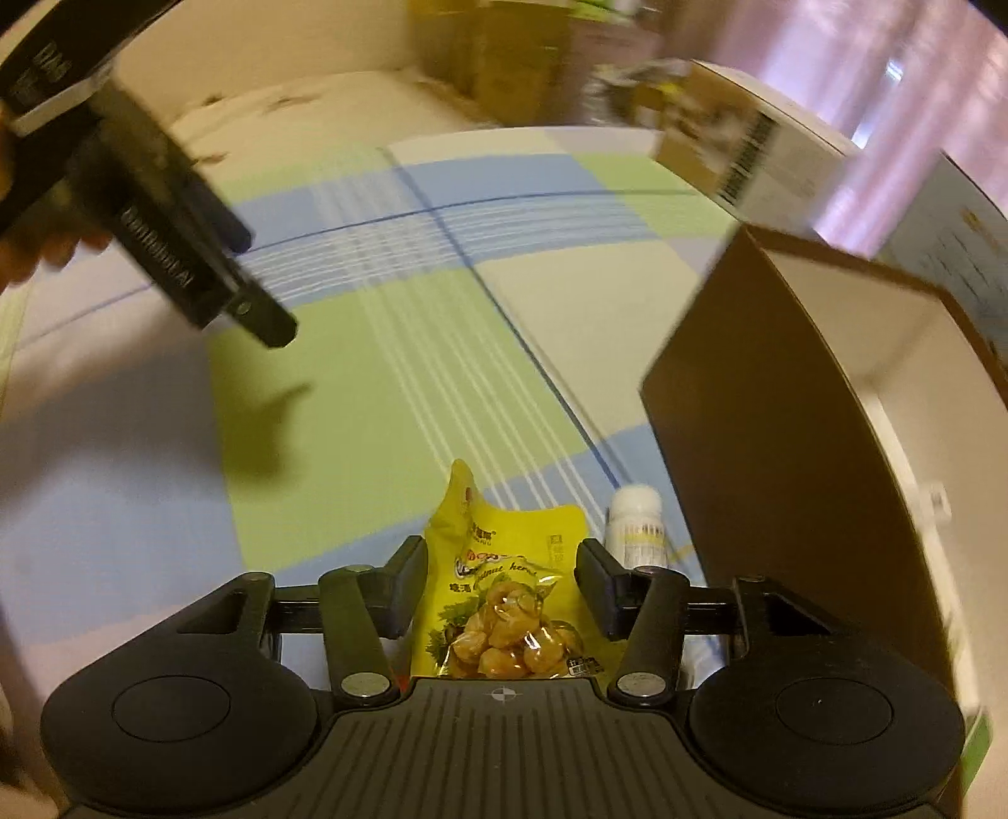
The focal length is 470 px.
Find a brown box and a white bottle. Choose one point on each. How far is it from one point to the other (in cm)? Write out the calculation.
Brown box: pixel (827, 402), depth ~ 12.1 cm
White bottle: pixel (635, 530), depth ~ 16.7 cm
Difference across the image ~ 6.9 cm
Depth difference = 16.7 - 12.1 = 4.6 cm
Total distance = sqrt(difference across the image**2 + depth difference**2) = sqrt(6.9**2 + 4.6**2) = 8.3 cm
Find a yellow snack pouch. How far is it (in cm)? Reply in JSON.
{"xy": [502, 610], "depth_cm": 12.8}
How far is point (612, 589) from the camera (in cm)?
9.9
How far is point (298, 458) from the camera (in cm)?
17.8
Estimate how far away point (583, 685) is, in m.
0.058
